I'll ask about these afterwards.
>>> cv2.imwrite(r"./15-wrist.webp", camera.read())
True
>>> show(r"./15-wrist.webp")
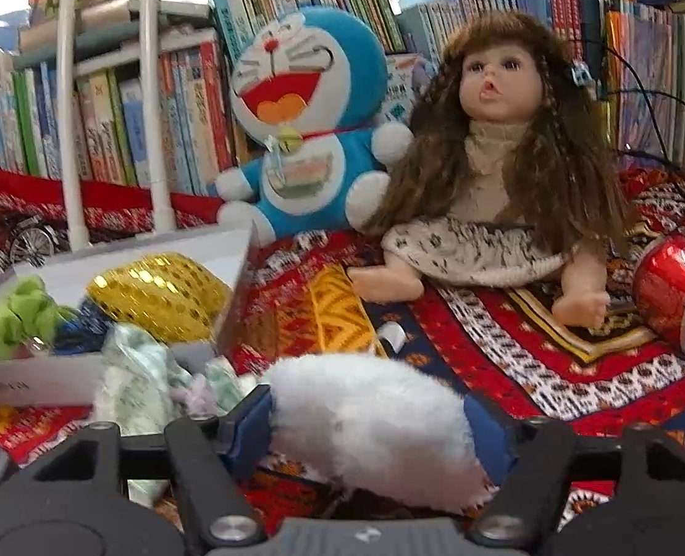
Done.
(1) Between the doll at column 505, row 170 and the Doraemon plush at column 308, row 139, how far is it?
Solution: around 18.9 cm
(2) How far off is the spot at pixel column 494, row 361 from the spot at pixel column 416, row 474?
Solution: around 14.6 cm
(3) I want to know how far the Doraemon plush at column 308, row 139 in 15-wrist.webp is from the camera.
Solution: around 42.0 cm
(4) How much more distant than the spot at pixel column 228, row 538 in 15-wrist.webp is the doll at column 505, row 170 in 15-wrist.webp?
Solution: around 26.7 cm
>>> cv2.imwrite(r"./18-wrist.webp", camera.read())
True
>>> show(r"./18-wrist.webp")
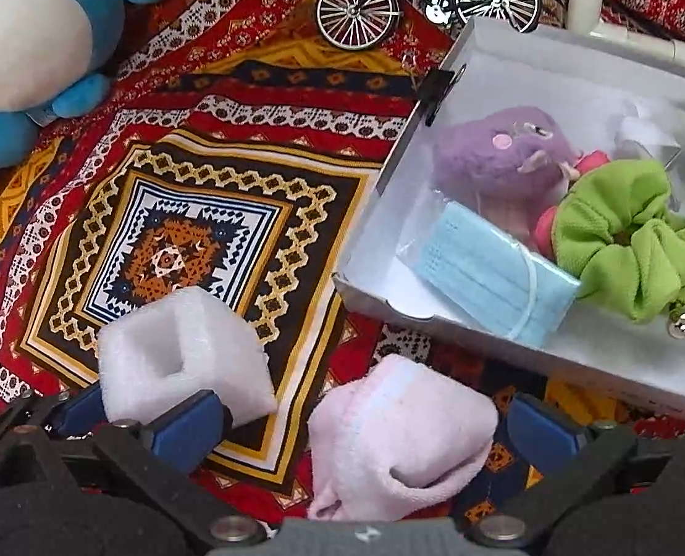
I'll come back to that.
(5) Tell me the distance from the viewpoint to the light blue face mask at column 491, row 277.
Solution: around 19.1 cm
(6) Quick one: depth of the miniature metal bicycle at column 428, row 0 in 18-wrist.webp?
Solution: around 30.5 cm
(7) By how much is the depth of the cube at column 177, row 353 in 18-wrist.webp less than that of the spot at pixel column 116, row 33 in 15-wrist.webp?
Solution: 27.2 cm
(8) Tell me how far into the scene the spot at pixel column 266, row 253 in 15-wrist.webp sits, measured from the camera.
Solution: around 44.6 cm
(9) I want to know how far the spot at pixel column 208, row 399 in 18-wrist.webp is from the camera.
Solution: around 12.3 cm
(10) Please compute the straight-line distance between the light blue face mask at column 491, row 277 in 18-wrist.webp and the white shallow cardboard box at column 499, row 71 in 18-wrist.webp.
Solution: around 17.4 cm
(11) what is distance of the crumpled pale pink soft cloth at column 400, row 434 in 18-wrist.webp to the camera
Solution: around 15.1 cm
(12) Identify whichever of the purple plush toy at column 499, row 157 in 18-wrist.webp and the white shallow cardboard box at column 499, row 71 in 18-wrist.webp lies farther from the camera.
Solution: the white shallow cardboard box
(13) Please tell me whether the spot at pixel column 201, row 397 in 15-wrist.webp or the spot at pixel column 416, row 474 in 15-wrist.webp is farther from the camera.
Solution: the spot at pixel column 201, row 397 in 15-wrist.webp
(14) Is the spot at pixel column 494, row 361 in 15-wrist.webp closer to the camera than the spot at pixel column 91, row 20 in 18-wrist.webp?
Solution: yes
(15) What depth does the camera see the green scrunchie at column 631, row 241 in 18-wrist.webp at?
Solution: around 16.2 cm
